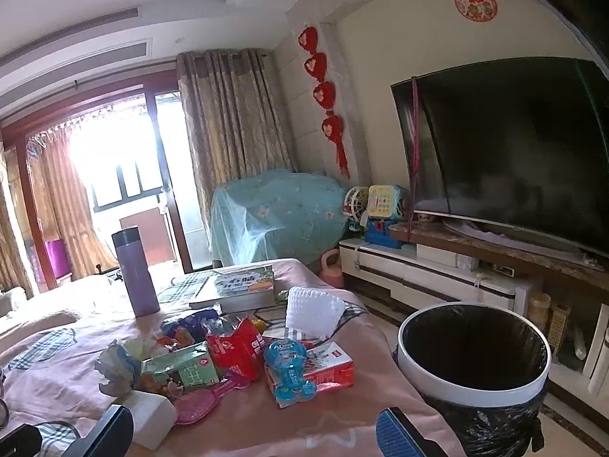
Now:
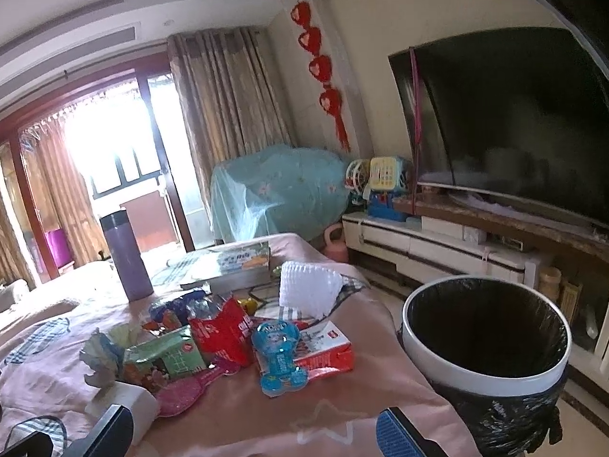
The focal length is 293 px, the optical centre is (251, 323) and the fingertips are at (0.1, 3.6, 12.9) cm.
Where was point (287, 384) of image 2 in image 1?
[299, 395]
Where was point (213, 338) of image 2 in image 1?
[228, 354]
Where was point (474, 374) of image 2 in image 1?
[461, 388]
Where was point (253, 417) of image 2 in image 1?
[265, 425]
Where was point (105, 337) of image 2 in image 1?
[122, 349]
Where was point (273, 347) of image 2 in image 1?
[284, 363]
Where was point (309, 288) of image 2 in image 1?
[314, 312]
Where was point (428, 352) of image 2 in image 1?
[421, 369]
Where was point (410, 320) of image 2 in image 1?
[404, 342]
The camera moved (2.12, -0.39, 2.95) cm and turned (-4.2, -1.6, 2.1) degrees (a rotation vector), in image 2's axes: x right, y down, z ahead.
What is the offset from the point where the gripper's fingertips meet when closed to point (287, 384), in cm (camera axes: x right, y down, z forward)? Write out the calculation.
Same point in image 1: (299, 395)
Lens distortion: small
Without the rotation = (299, 395) rotated by (4.2, 1.6, -2.1) degrees = (309, 371)
Shift in x = 309 - 287 = 22 px
Pixels from centre = 309 - 251 = 58 px
Depth = (focal length · move right - pixels from centre · move ahead) / shift = (293 · 2.12 - 58 · 2.95) / 22 = (621.16 - 171.1) / 22 = 450.06 / 22 = 20.5 cm
Right of the camera ≈ 2.6 cm
Down from the camera ≈ 4.4 cm
From the fingertips = (right, down, depth) - fingertips = (2.6, 4.4, 20.5) - (0.1, 3.6, 12.9) = (2.5, 0.8, 7.6) cm
If I closed now, would that point be between the fingertips? no
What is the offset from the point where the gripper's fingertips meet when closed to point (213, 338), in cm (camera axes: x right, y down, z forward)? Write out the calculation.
Same point in image 1: (228, 354)
Lens distortion: small
Without the rotation = (228, 354) rotated by (4.2, 1.6, -2.1) degrees = (237, 333)
Shift in x = 237 - 213 = 24 px
Pixels from centre = 237 - 251 = -14 px
Depth = (focal length · move right - pixels from centre · move ahead) / shift = (293 · 2.12 - (-14) · 2.95) / 24 = (621.16 - (-41.3)) / 24 = 662.46 / 24 = 27.6 cm
Right of the camera = (x - centre x) · depth / focal length = (213 - 251) · 27.6 / 293 = -3.6 cm
Down from the camera = (y - centre y) · depth / focal length = (338 - 323) · 27.6 / 293 = 1.4 cm
From the fingertips = (right, down, depth) - fingertips = (-3.6, 1.4, 27.6) - (0.1, 3.6, 12.9) = (-3.7, -2.2, 14.7) cm
If I closed now, would that point be between the fingertips? no
